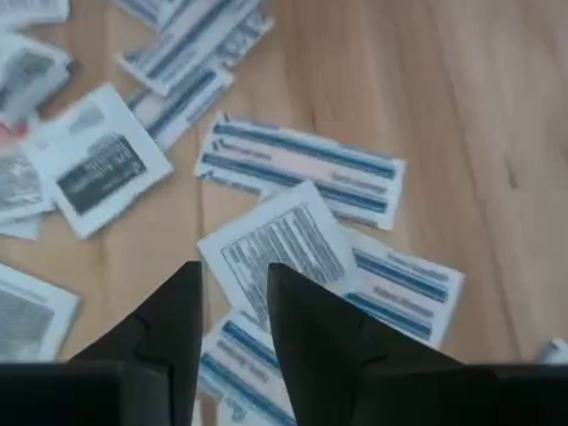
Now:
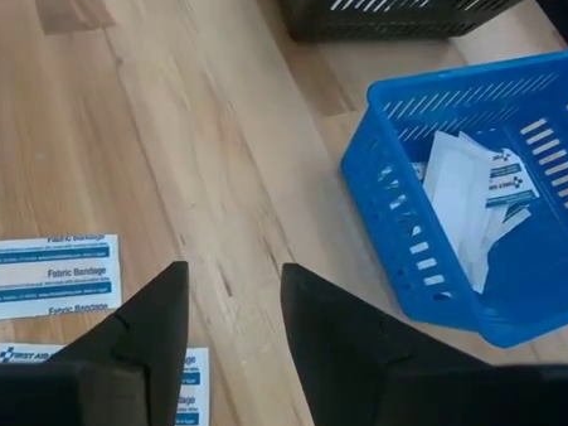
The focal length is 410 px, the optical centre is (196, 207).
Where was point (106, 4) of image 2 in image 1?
out of view
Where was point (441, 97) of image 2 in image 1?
out of view
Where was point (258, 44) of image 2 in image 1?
out of view
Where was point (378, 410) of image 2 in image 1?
on the gripper
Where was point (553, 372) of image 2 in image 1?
on the gripper
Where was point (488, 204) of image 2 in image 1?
out of view
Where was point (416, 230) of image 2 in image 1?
out of view
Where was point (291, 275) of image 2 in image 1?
on the gripper
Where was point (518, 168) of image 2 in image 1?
out of view
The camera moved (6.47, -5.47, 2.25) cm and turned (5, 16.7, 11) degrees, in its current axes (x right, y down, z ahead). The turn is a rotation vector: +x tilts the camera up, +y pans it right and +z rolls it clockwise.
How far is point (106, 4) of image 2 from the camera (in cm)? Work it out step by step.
In image 1: out of view, so can't triangulate
Depth by eye: about 23.7 cm
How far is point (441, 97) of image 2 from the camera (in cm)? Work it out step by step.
In image 1: out of view, so can't triangulate
Depth by eye: about 20.0 cm
